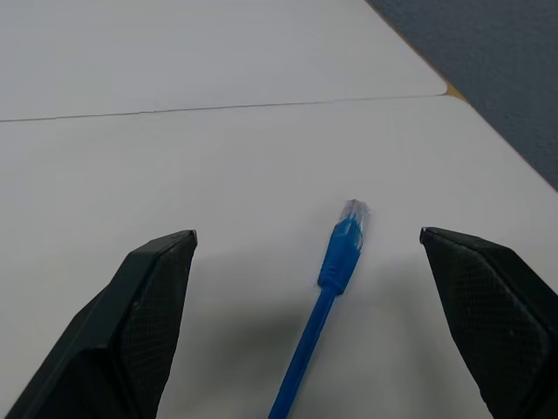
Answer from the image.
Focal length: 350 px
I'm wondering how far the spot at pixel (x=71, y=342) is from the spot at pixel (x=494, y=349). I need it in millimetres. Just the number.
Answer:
80
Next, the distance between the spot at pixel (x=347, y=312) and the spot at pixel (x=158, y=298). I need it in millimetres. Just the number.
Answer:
74
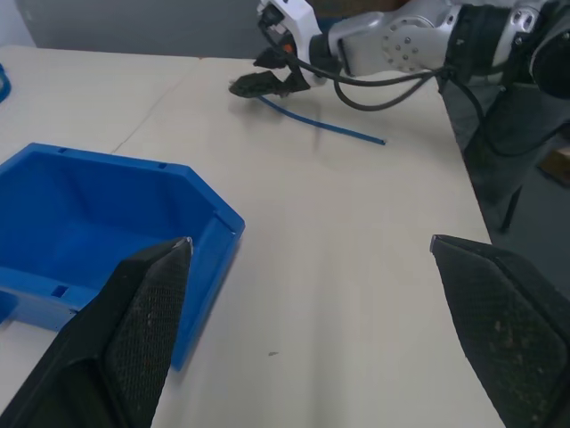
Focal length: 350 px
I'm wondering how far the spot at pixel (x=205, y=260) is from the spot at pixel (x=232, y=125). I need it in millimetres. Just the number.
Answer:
251
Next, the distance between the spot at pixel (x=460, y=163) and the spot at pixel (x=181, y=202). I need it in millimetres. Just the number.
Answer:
303
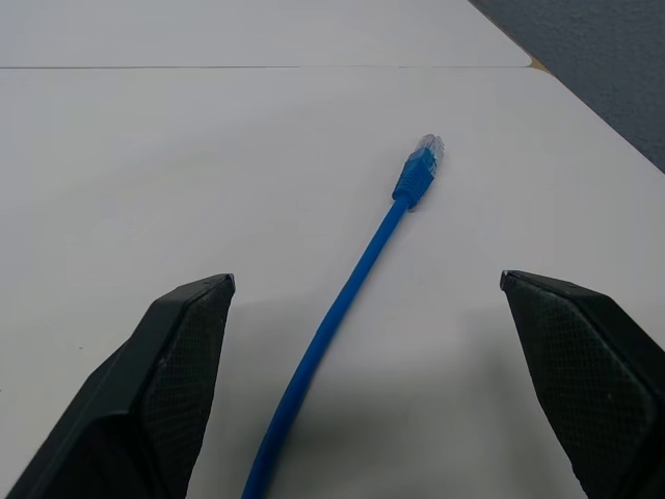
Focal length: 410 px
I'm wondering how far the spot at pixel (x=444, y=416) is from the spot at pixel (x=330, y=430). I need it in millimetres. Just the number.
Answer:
30
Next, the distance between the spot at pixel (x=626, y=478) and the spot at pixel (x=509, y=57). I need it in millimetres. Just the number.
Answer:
274
